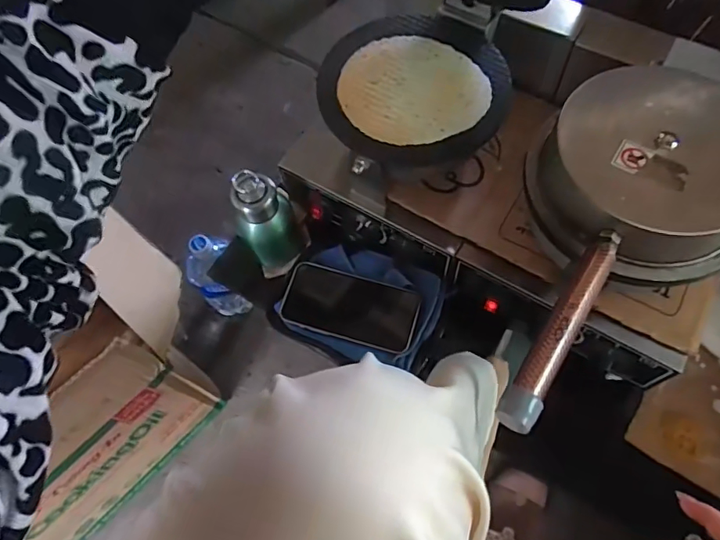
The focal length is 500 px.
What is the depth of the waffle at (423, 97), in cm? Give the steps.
Edge pixels: (336, 91), (492, 91)
Actual size: about 16.8 cm
Size in pixels = 492 - 336 = 156 px
Distance from the camera = focal length * actual size / size in pixels = 500 * 16.8 / 156 = 53.8 cm
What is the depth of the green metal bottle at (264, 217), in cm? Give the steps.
Edge pixels: (240, 170), (290, 268)
Actual size: about 13.7 cm
Size in pixels = sqrt((290 - 240)^2 + (268 - 170)^2) = 110 px
Distance from the camera = focal length * actual size / size in pixels = 500 * 13.7 / 110 = 62.3 cm
